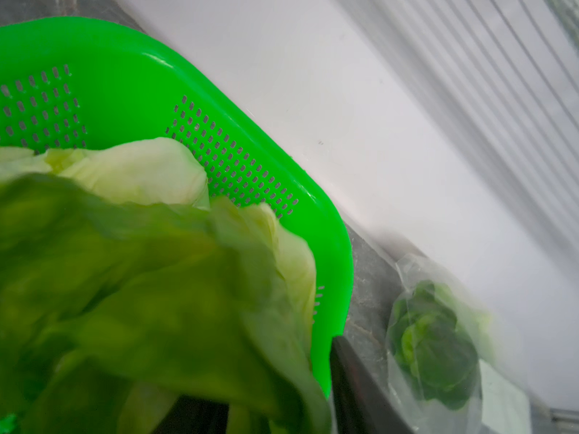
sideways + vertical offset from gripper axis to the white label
right by 235 millimeters / down by 186 millimeters
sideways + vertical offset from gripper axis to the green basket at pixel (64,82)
left by 142 millimeters / up by 88 millimeters
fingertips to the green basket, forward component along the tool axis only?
121 millimeters
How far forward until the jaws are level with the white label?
79 millimeters
